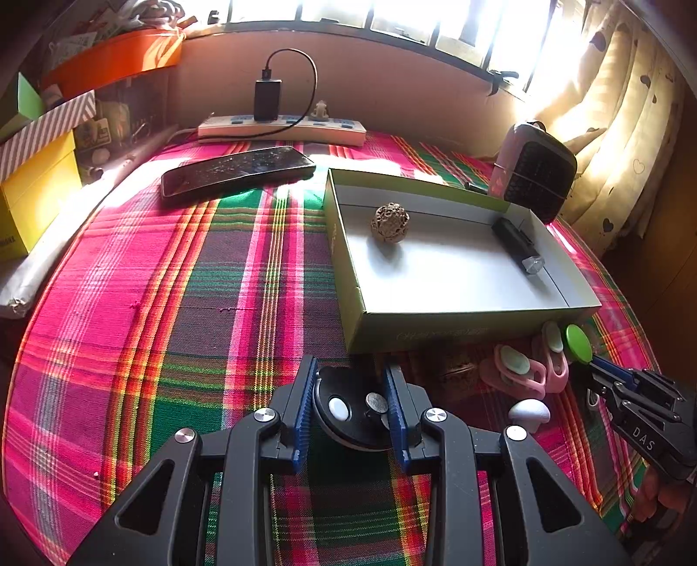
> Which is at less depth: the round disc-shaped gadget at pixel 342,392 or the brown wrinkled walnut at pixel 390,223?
round disc-shaped gadget
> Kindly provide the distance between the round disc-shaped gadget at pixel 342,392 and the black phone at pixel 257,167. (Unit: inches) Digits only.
9.0
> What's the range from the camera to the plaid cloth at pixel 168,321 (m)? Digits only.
0.127
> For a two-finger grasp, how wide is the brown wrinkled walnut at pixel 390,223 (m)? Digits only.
0.026
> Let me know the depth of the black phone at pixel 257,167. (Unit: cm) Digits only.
23.5
